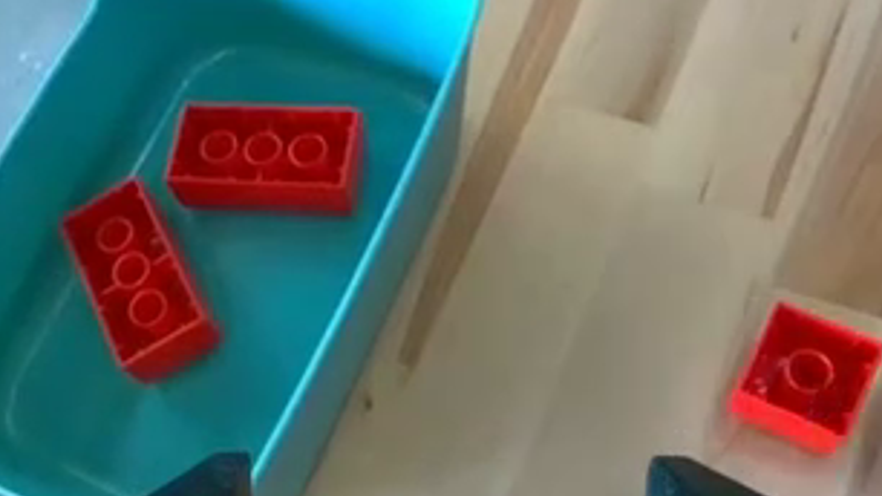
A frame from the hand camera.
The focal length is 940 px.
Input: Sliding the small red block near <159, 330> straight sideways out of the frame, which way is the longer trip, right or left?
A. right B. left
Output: A
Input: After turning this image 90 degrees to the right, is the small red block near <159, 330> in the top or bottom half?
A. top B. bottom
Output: A
